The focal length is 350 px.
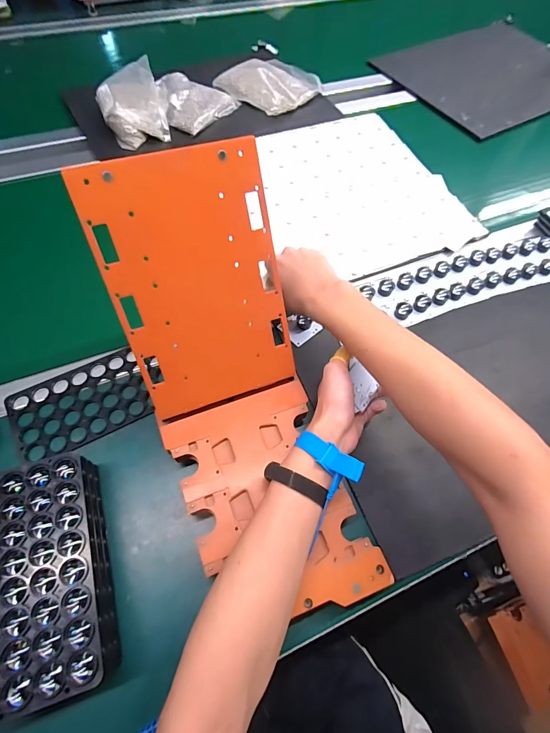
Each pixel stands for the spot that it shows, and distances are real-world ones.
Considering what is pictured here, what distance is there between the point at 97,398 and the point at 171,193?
0.254 meters

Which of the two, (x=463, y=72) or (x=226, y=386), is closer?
(x=226, y=386)

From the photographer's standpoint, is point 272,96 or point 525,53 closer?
point 272,96

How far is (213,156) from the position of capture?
12.33 inches

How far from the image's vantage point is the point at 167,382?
1.179ft

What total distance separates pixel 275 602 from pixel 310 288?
307 millimetres

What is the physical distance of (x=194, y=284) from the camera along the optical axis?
34.2cm

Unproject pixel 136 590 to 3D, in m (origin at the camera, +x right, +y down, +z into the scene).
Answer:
(-0.137, 0.223, 0.327)

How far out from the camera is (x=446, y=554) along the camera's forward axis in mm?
357

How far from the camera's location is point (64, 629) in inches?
10.57

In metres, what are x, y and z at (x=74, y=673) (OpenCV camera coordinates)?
(-0.158, 0.242, 0.253)

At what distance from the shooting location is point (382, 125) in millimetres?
745

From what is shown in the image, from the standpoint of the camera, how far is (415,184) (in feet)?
2.203

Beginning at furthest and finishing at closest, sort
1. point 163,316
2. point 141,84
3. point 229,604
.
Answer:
point 141,84 → point 163,316 → point 229,604

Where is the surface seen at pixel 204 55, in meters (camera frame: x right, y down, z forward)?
(-0.207, -0.887, 1.083)

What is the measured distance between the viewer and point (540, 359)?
1.556ft

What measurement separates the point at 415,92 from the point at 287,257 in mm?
682

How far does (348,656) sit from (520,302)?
1.828 feet

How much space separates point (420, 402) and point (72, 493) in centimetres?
33.3

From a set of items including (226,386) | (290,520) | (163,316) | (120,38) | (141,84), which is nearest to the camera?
(290,520)

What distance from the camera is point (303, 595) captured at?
1.015 ft

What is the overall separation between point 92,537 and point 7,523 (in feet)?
0.244

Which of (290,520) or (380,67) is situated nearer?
(290,520)
